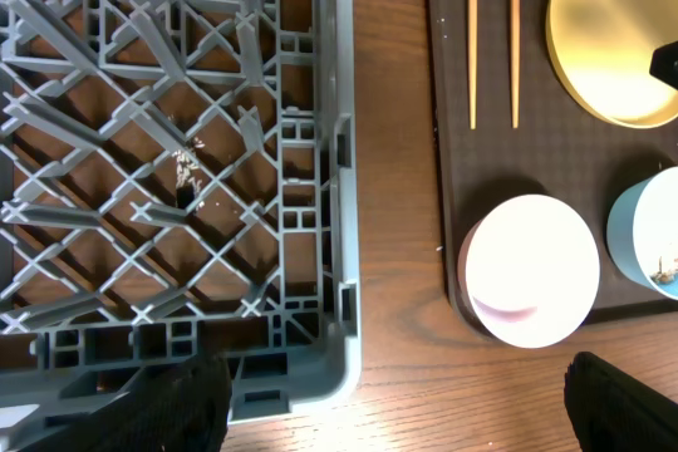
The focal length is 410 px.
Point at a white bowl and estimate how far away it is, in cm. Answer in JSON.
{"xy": [529, 261], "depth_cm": 36.3}
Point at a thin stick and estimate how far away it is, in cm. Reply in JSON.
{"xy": [473, 63], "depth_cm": 35.7}
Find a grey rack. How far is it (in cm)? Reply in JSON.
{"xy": [86, 343], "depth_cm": 26.3}
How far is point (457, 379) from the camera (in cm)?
34.9
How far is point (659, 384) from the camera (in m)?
0.406
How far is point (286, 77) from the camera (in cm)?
31.3
